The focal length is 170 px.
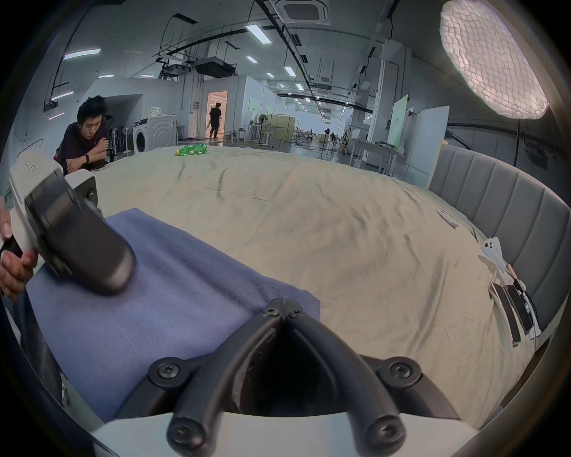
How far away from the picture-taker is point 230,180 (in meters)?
0.38

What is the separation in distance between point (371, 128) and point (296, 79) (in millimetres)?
3838

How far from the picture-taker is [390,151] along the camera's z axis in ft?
8.65

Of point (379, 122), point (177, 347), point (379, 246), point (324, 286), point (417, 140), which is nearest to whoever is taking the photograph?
point (177, 347)

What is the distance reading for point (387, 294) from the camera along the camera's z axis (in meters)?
0.16

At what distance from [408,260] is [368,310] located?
0.445 feet

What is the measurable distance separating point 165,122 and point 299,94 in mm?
5895

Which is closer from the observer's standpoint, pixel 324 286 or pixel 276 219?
pixel 324 286

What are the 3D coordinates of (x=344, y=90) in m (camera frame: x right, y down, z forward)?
(2.443, -5.751, 5.194)

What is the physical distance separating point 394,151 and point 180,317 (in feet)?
12.15

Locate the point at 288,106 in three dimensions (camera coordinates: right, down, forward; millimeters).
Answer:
(109, -5103, 5845)

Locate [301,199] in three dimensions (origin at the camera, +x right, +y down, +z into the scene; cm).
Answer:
(3.2, -6.0, 34.0)

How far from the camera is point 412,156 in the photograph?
2.52 metres

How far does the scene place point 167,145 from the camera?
6.703 feet

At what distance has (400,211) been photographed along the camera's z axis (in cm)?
38.8

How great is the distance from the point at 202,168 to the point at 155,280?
1.412 ft

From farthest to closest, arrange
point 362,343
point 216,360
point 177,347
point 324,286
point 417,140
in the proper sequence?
1. point 417,140
2. point 324,286
3. point 362,343
4. point 177,347
5. point 216,360

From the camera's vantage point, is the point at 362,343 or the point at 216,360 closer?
the point at 216,360

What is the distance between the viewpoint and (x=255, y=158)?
659 millimetres

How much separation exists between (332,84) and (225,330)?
8.23m

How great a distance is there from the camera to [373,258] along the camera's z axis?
0.687ft

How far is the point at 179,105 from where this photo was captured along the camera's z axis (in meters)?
4.94
